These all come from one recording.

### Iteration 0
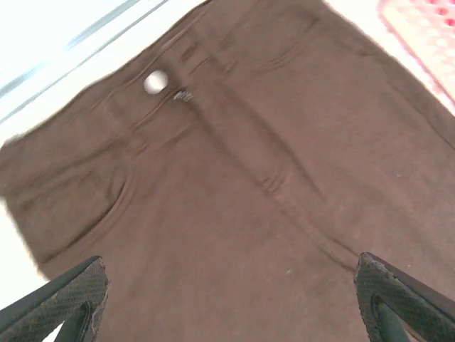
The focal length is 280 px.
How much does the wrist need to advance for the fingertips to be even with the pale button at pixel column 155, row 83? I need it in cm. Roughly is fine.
~20 cm


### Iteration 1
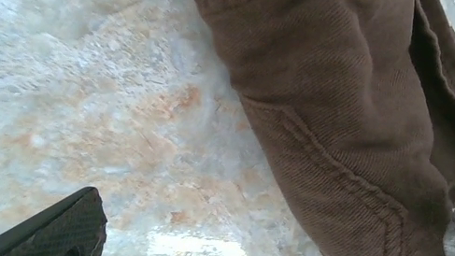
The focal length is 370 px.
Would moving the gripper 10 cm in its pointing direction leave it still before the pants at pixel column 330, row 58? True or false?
false

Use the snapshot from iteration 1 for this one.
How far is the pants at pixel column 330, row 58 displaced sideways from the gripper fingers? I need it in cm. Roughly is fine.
right by 2 cm

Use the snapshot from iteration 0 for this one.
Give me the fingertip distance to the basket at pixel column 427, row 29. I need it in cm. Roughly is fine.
~41 cm

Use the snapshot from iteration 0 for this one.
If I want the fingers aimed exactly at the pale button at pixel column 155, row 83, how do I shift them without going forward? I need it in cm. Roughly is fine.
left by 7 cm, up by 3 cm

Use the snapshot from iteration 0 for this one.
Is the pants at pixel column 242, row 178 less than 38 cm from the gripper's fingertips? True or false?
true

